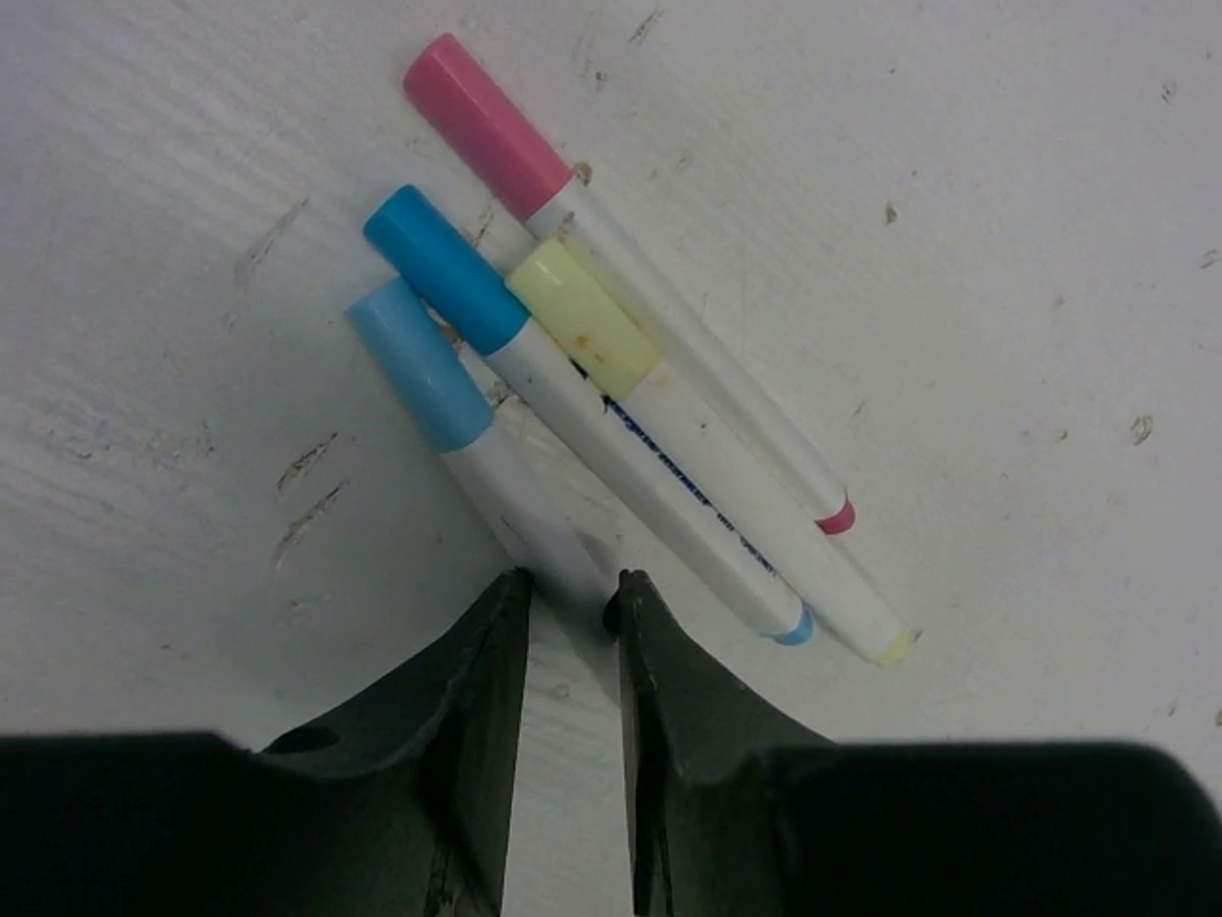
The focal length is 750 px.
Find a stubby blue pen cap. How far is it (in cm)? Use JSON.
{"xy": [413, 237], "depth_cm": 12.5}
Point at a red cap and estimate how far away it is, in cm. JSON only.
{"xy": [447, 85], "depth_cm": 12.4}
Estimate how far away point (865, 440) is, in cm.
16.8
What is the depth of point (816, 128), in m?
0.149
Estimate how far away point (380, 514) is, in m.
0.140
